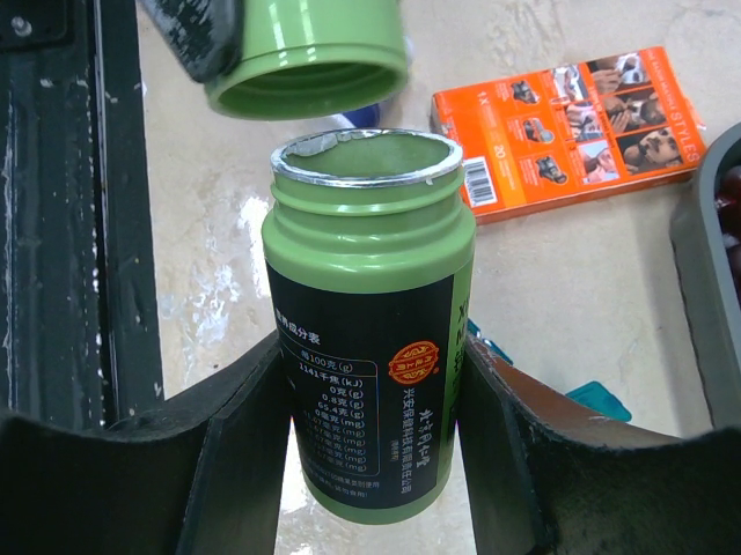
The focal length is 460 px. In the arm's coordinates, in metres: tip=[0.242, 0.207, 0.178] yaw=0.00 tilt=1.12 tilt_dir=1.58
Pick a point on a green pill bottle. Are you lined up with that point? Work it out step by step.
Green pill bottle: pixel (368, 228)
Spot straight below the gripper: (375, 339)
Offset right in the image ≈ 0.001 m
Offset up in the image ≈ 0.012 m
Image right, in the arm's axes = (cos(yaw), sin(yaw)) = (cos(0.00), sin(0.00)) = (1.000, 0.000)
Image up, in the arm's axes = (-sin(yaw), cos(yaw)) = (0.000, 1.000)
Move = offset right × image right + offset up × image up = 0.001 × (1.000, 0.000) + 0.012 × (0.000, 1.000) = (0.001, 0.012) m
New position = tip + move = (0.242, 0.207) + (0.001, 0.012) = (0.243, 0.219) m
Distance to move = √(0.001² + 0.012²) = 0.012 m
Lined up (within 0.02 m)? 0.012 < 0.02, so yes
